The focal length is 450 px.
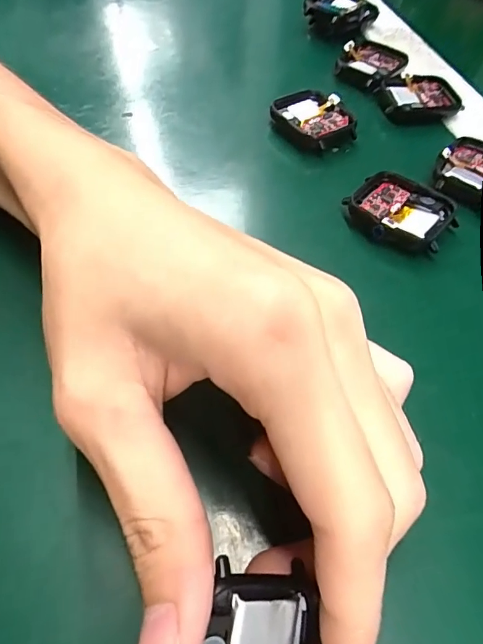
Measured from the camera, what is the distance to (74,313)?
0.12 metres

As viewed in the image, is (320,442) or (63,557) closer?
(320,442)

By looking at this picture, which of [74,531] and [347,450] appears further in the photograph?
[74,531]

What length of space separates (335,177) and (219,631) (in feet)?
0.71

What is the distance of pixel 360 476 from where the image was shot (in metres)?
0.09

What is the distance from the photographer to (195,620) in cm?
9.3

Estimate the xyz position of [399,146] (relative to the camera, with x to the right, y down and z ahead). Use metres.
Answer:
(0.093, -0.104, 0.268)

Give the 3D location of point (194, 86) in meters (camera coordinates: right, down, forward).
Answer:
(-0.067, -0.340, 0.654)

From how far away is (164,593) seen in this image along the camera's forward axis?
3.79 inches

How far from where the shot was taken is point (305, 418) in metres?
0.09

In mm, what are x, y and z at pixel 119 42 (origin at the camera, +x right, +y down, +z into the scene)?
(-146, -335, 542)

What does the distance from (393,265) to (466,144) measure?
8.8 centimetres

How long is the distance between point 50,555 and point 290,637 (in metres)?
0.07

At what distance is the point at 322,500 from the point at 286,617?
39 mm

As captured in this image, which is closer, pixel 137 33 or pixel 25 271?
pixel 25 271

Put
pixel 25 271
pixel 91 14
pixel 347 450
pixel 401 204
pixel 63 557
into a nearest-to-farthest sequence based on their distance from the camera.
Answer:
pixel 347 450, pixel 63 557, pixel 25 271, pixel 401 204, pixel 91 14

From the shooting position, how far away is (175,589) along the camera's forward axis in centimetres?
9.6

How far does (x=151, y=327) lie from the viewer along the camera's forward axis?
0.11 meters

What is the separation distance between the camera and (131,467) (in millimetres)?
106

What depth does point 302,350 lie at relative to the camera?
0.309 ft

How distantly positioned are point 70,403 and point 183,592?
0.162 ft

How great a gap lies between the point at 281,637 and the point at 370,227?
161 mm

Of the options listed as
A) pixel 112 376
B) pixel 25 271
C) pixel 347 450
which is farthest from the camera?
pixel 25 271
